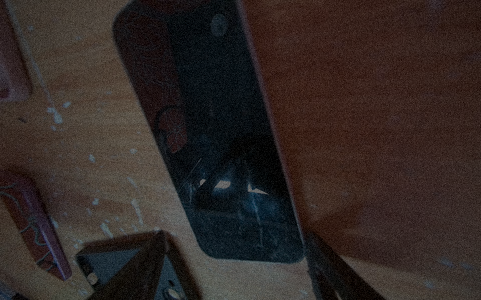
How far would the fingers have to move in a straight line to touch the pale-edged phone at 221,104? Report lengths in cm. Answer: 7.1 cm
